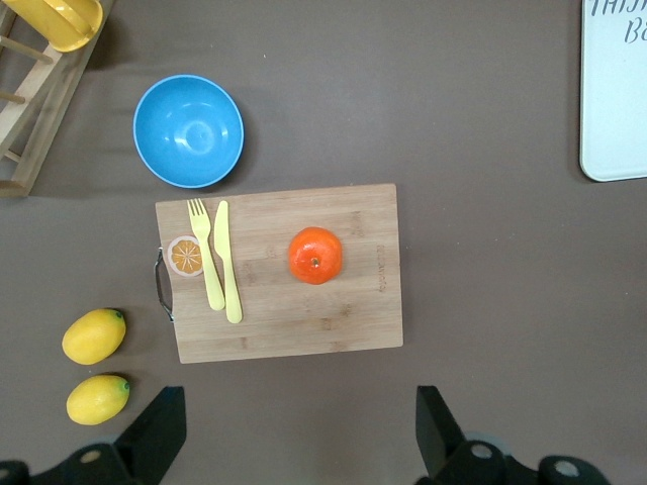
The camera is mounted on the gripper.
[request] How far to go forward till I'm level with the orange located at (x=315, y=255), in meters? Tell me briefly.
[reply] The axial distance from the jaws to the orange located at (x=315, y=255) is 0.327 m.
